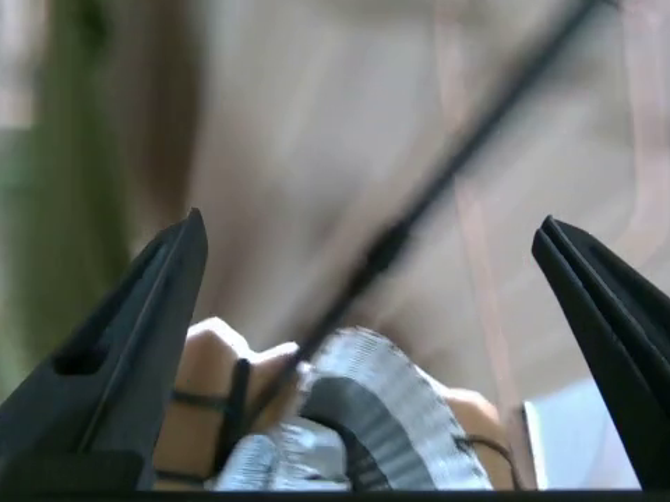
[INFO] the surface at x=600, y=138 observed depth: 58 centimeters
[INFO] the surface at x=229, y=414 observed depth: 101 centimeters
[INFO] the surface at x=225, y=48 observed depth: 48 centimeters
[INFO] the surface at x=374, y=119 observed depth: 55 centimeters
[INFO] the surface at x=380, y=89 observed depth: 52 centimeters
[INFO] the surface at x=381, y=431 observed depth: 85 centimeters
